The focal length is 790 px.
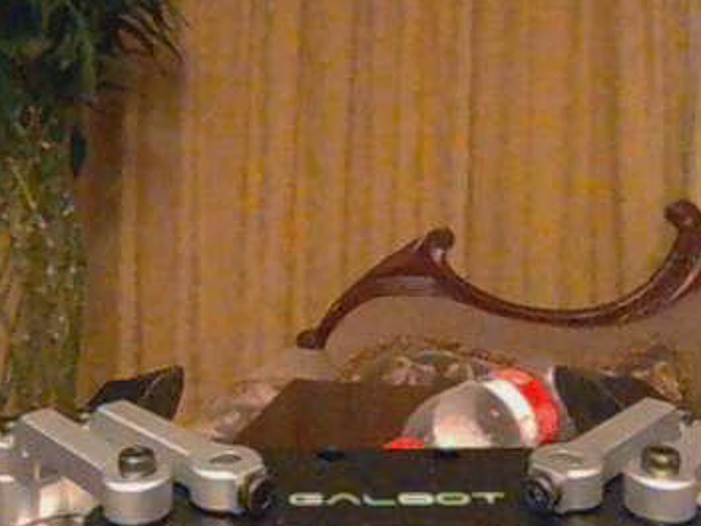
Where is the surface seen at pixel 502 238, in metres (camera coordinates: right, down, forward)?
(0.459, -0.078, 2.381)

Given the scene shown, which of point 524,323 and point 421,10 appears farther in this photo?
point 421,10

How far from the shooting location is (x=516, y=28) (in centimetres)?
230.5

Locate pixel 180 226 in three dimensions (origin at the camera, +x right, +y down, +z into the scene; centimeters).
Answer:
(-54.4, -12.0, 249.7)

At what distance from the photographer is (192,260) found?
250.6cm

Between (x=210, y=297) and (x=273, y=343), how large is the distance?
0.252m

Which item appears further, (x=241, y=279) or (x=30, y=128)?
(x=241, y=279)

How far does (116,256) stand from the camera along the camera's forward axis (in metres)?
2.521

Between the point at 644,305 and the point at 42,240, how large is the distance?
144.7 cm

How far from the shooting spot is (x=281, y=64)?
2.411 meters

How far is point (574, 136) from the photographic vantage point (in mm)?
2318

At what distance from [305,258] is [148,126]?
0.657 meters

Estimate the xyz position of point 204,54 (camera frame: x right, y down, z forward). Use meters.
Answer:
(-0.464, -0.662, 2.437)

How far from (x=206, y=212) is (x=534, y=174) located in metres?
1.026

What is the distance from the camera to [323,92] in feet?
7.889

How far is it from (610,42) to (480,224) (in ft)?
2.140

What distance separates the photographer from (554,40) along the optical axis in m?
2.294

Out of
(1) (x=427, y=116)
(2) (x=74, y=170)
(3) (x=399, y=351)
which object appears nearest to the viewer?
(3) (x=399, y=351)

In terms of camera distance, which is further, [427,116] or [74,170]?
[427,116]

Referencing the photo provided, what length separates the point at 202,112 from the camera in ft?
8.056

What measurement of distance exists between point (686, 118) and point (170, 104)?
1.564 m

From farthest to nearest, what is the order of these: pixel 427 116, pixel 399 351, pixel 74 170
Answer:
pixel 427 116, pixel 74 170, pixel 399 351

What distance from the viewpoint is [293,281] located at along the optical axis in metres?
2.488
